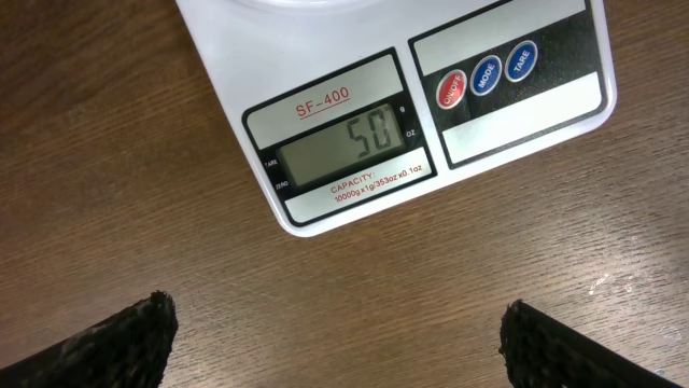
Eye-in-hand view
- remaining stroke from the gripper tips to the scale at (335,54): 7.9 centimetres
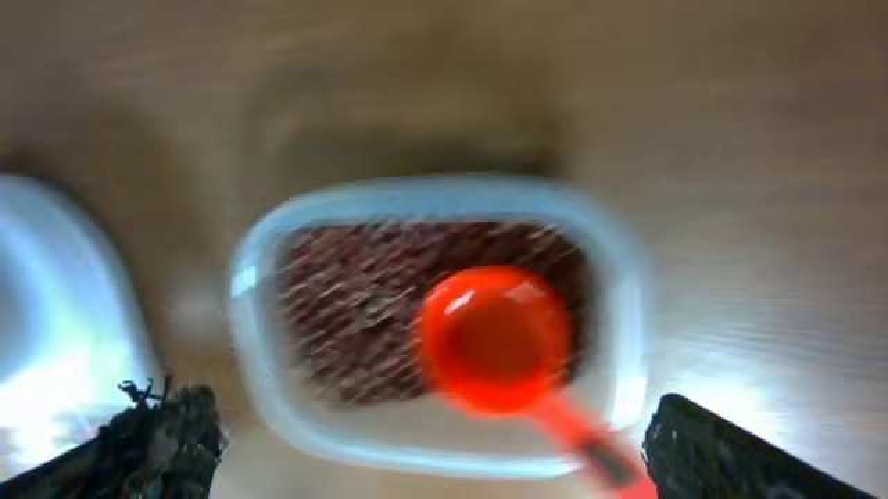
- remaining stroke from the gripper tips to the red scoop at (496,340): 8.9 centimetres
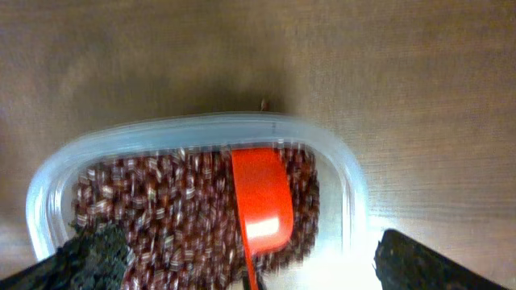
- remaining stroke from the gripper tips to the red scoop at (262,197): 3.7 centimetres
